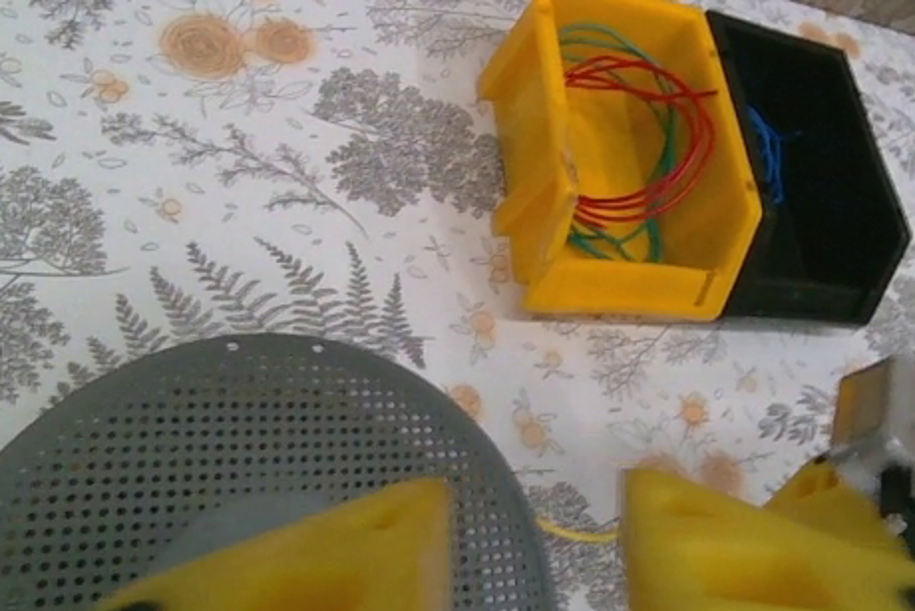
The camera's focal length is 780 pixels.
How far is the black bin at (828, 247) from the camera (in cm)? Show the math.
True size ≈ 18.0 cm
Edges: (804, 40), (817, 320)
Size in pixels = √((817 - 804)² + (320 - 40)²) = 280 px
Distance from the camera = focal length · true size / size in pixels = 780 · 18.0 / 280 = 50.1 cm
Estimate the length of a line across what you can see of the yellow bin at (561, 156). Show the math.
True size ≈ 13.1 cm
Edges: (502, 153), (739, 129)
Size in pixels = √((739 - 502)² + (153 - 129)²) = 238 px
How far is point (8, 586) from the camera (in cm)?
21.3
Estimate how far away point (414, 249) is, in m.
0.396
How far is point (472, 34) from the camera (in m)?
0.481
